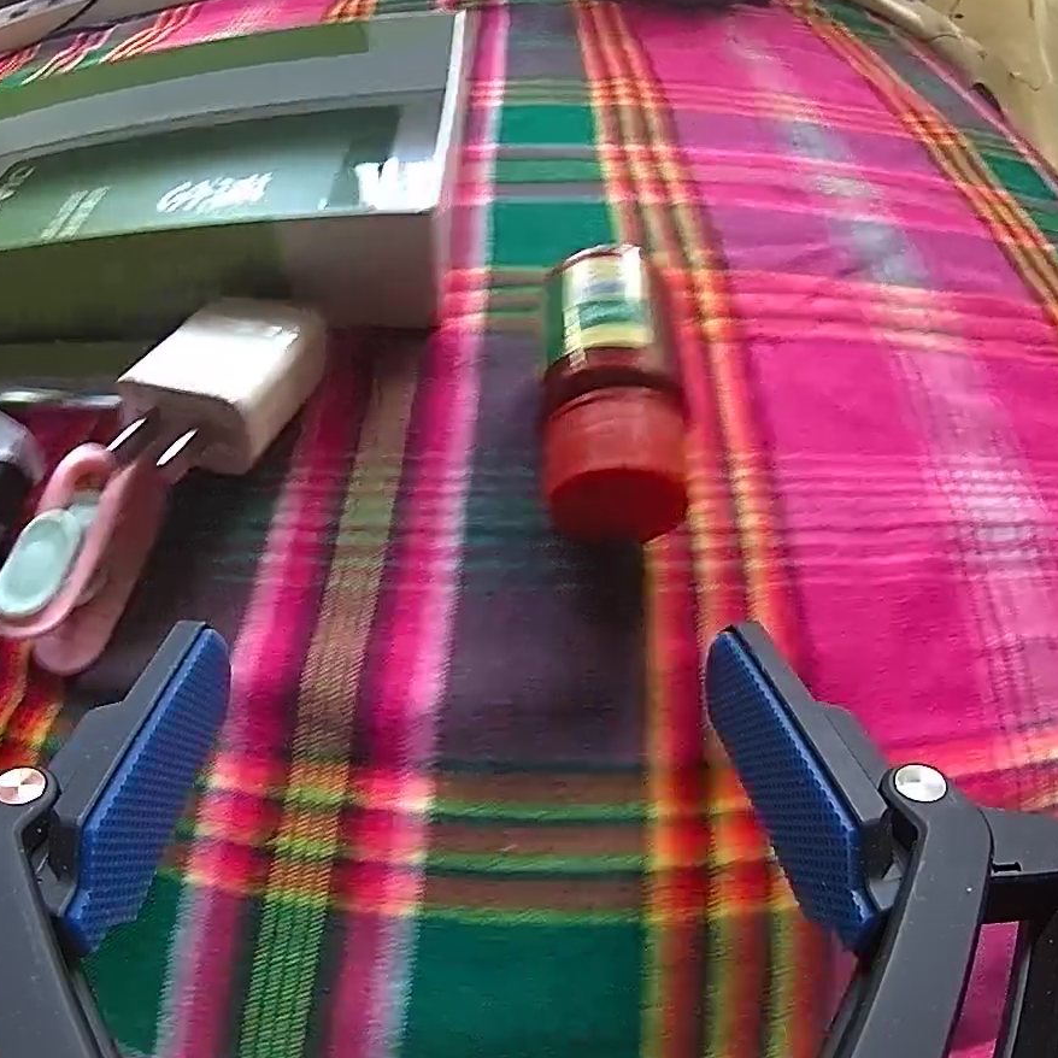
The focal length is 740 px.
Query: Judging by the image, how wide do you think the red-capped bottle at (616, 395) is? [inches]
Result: Somewhere near 1.0 in.
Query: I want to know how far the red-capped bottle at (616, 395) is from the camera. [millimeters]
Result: That's 131 mm.
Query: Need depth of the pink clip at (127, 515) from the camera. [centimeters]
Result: Roughly 13.6 cm.
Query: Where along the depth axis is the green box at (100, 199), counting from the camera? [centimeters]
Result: It's about 24.6 cm away.
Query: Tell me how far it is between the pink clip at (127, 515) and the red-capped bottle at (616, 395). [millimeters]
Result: Roughly 97 mm.
